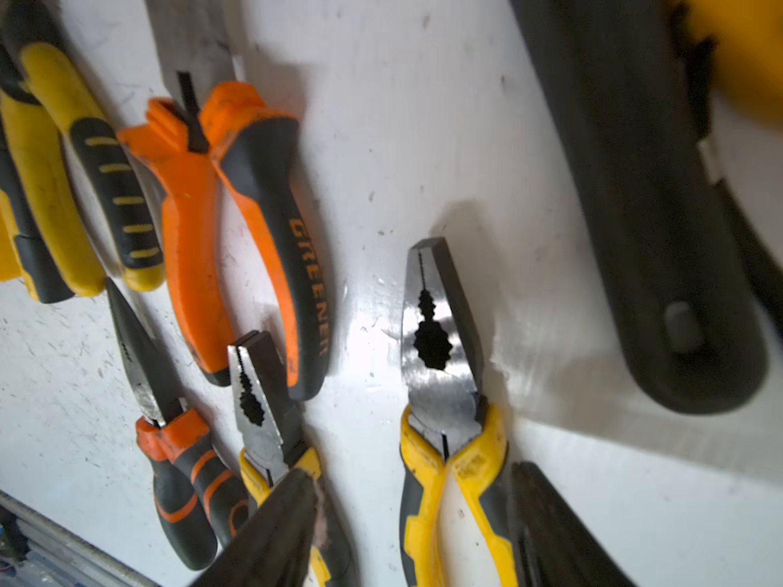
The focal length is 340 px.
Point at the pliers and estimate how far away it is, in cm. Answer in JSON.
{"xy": [453, 429], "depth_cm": 10.1}
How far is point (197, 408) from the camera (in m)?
0.171
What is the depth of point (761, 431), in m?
0.089
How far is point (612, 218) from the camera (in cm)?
7.2
